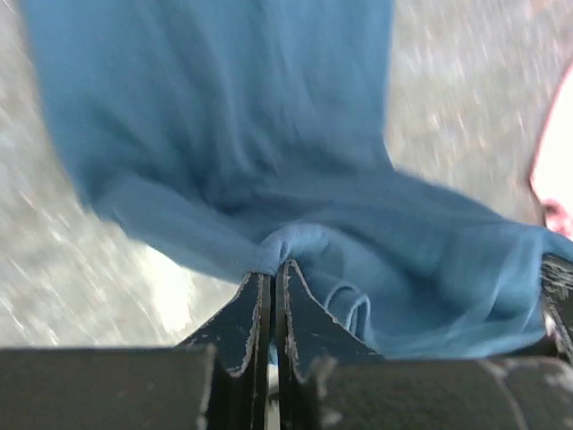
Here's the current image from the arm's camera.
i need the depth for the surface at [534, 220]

Looks like 493mm.

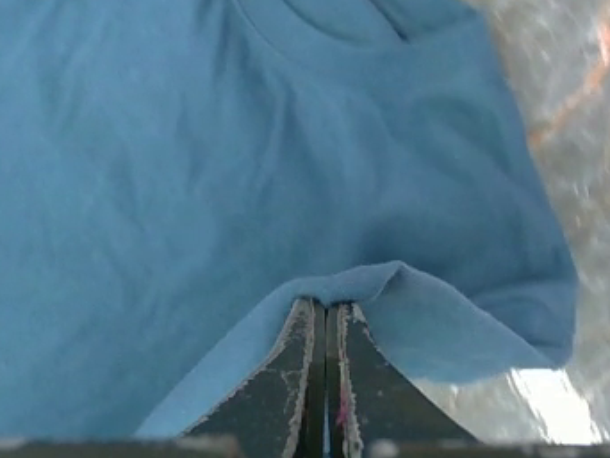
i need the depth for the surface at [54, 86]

Looks like 352mm.

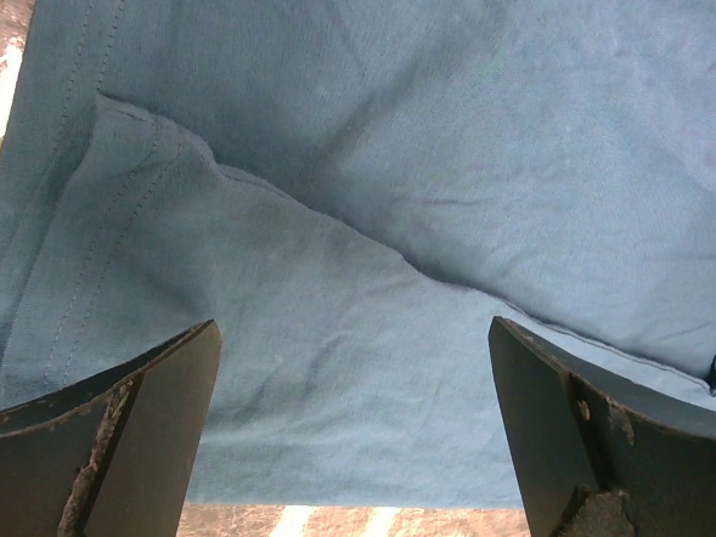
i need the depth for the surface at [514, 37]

Looks like 180mm.

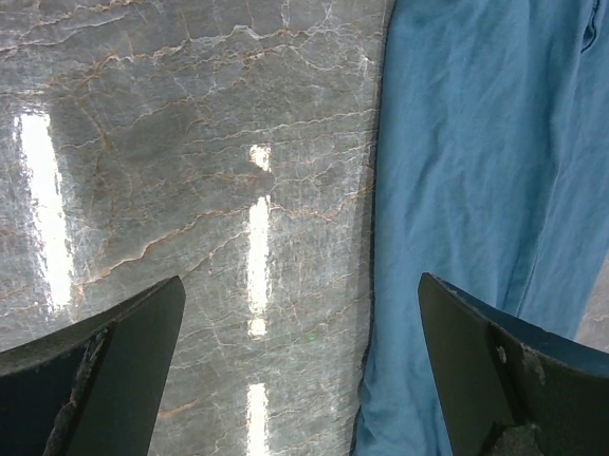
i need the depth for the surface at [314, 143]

Looks like 213mm.

